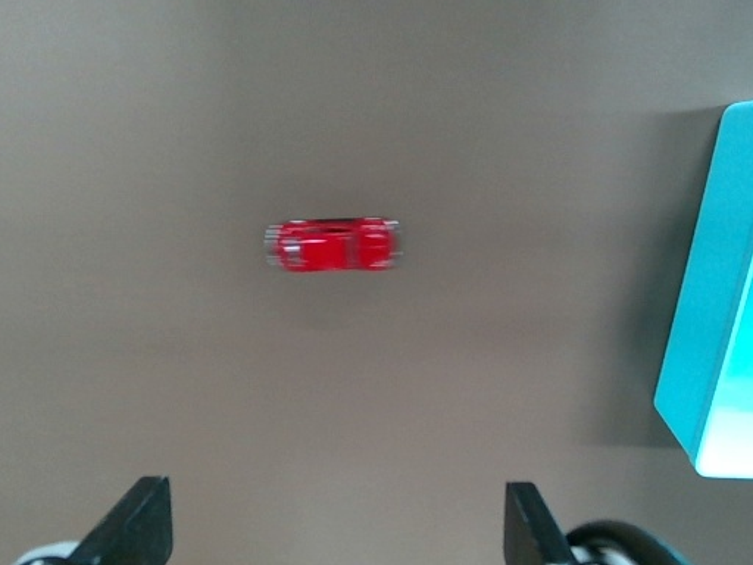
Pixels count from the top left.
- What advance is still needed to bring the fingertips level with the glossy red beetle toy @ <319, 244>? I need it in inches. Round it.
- I'd say 13 in.
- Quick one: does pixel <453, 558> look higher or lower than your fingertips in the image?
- In the image, pixel <453, 558> appears lower than the fingertips.
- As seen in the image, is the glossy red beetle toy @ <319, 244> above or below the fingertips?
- In the image, the glossy red beetle toy @ <319, 244> is above the fingertips.
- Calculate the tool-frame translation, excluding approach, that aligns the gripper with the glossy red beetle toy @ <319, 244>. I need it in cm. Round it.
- Move 4 cm left and 6 cm up.
